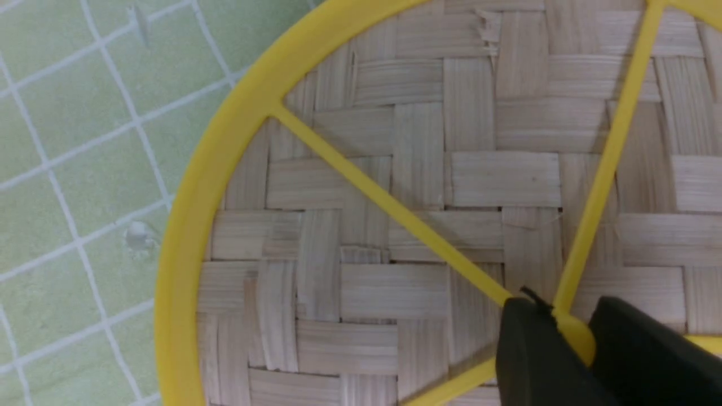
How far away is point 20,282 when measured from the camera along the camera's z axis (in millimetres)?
245

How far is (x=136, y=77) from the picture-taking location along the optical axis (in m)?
0.243

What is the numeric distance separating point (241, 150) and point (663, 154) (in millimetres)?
118

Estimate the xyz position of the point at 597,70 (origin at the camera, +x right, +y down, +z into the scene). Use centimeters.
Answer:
(6.4, -3.8, 14.1)

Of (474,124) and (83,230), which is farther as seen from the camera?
(83,230)

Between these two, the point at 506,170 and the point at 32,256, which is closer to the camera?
the point at 506,170

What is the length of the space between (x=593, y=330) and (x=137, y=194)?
0.207 m

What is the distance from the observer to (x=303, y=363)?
0.458 ft

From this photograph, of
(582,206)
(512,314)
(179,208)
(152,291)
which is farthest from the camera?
(152,291)

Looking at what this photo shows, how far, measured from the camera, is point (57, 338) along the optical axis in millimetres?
242

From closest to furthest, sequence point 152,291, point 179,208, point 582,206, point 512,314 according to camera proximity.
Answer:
point 512,314 < point 582,206 < point 179,208 < point 152,291

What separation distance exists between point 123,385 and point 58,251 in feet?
0.232

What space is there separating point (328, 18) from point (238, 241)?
0.071 metres

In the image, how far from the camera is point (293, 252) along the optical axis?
143mm

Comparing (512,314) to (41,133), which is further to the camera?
(41,133)

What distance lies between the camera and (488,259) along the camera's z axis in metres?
0.132

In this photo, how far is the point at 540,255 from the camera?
0.425 feet

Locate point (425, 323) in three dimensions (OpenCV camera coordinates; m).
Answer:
(0.016, 0.030, 0.133)

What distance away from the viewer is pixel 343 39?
15.2 centimetres

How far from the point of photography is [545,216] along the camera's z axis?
131mm

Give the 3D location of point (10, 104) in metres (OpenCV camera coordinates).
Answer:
(-0.172, -0.051, 0.248)

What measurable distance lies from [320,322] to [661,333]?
80 mm
